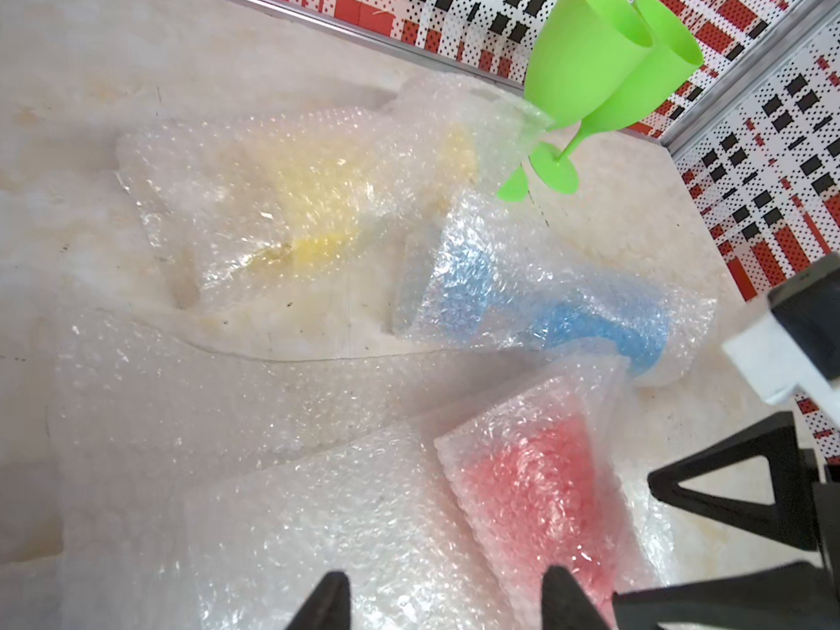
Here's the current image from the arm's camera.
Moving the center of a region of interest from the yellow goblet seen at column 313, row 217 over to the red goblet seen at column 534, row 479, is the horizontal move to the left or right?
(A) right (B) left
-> (A)
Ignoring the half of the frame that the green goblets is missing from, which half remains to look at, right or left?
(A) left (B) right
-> (B)
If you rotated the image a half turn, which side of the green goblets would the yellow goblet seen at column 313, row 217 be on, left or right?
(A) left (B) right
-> (B)
